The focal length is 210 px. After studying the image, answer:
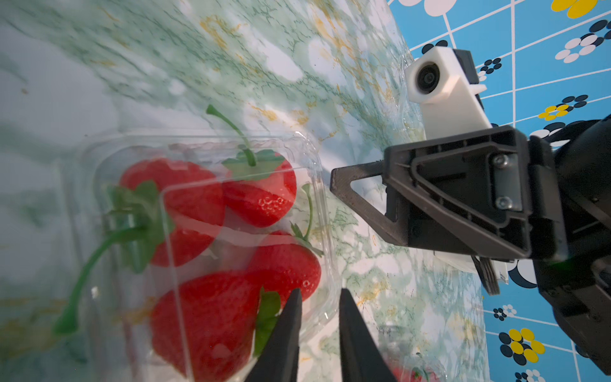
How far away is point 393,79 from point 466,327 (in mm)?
517

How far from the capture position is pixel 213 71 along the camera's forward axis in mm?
132

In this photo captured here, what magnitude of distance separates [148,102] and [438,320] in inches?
17.93

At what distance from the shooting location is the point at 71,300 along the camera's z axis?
0.261ft

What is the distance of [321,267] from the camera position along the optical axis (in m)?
0.17

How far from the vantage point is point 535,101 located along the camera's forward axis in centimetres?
53.0

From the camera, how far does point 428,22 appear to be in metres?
0.43

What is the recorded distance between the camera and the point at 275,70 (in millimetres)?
168

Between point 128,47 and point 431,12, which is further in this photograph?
point 431,12

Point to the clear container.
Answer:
(204, 142)

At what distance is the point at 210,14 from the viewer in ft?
0.44

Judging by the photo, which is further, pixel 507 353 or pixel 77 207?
pixel 507 353

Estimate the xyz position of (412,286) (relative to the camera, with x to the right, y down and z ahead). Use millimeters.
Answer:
(134, 139, 295)

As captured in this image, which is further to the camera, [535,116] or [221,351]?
[535,116]

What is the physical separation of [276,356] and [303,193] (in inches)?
4.62

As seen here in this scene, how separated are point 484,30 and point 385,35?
0.797 feet

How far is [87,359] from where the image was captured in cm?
8.1

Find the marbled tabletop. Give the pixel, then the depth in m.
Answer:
[264,60], 0.161 m

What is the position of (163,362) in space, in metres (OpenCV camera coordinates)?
(-0.068, 0.077, 0.096)
